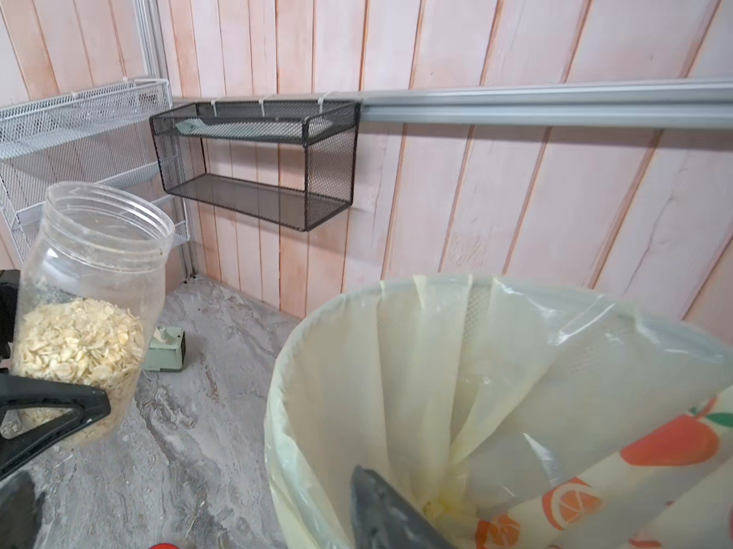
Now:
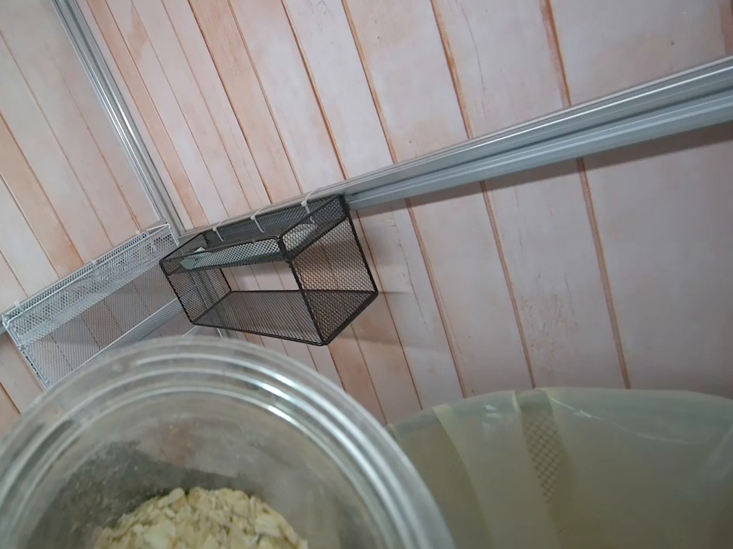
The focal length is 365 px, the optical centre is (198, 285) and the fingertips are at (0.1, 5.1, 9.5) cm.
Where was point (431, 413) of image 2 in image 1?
[410, 279]
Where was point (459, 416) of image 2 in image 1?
[430, 283]
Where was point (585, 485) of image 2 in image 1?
[489, 336]
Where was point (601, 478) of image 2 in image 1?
[501, 332]
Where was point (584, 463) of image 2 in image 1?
[495, 322]
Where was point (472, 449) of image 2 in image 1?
[430, 306]
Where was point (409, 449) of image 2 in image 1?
[385, 302]
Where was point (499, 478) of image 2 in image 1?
[439, 326]
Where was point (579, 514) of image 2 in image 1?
[476, 353]
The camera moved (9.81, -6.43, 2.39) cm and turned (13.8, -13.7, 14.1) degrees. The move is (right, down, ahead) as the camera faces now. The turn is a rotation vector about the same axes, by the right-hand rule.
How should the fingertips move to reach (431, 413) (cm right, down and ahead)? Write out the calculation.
Same point in image 1: (410, 279)
Lens distortion: small
Without the rotation = (410, 279) rotated by (-13.8, 13.7, -14.1) degrees = (552, 300)
Disparity in x = 552 - 431 = 121 px
Pixels from centre = 552 - 198 = 354 px
Depth = (focal length * move right - pixels from centre * move ahead) / disparity = (365 * 9.81 - 354 * 2.39) / 121 = (3580.65 - 846.06) / 121 = 2734.59 / 121 = 22.6 cm
Right of the camera ≈ 14.5 cm
Down from the camera ≈ 7.4 cm
From the fingertips = (right, down, depth) - fingertips = (14.5, 7.4, 22.6) - (0.1, 5.1, 9.5) = (14.4, 2.3, 13.1) cm
Between the fingers? no
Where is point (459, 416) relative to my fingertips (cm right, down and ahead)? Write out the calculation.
Same point in image 1: (430, 283)
Lens distortion: small
Without the rotation = (430, 283) rotated by (-13.8, 13.7, -14.1) degrees = (582, 298)
Disparity in x = 582 - 459 = 123 px
Pixels from centre = 582 - 198 = 384 px
Depth = (focal length * move right - pixels from centre * move ahead) / disparity = (365 * 9.81 - 384 * 2.39) / 123 = (3580.65 - 917.76) / 123 = 2662.89 / 123 = 21.6 cm
Right of the camera ≈ 15.5 cm
Down from the camera ≈ 7.3 cm
From the fingertips = (right, down, depth) - fingertips = (15.5, 7.3, 21.6) - (0.1, 5.1, 9.5) = (15.4, 2.2, 12.1) cm
Between the fingers? no
